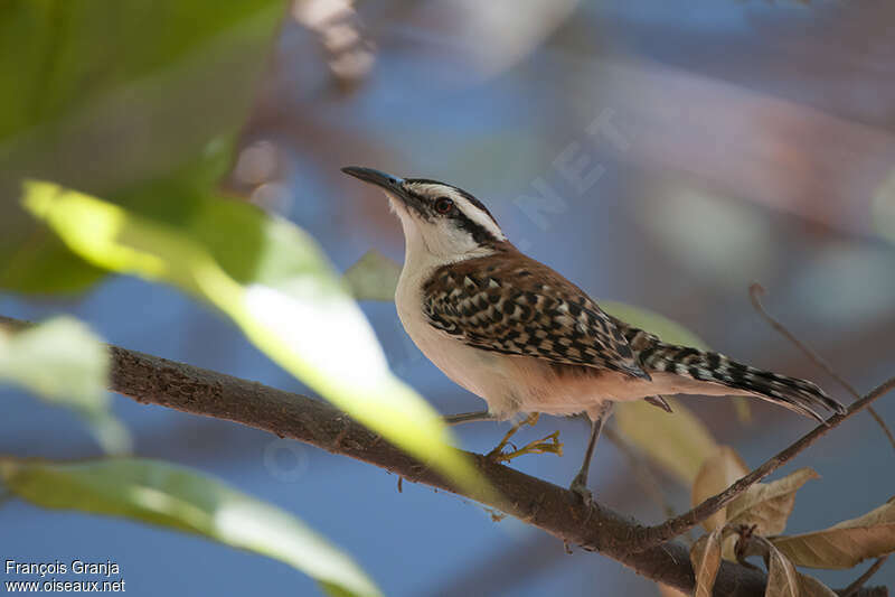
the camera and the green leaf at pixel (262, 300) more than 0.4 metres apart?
No
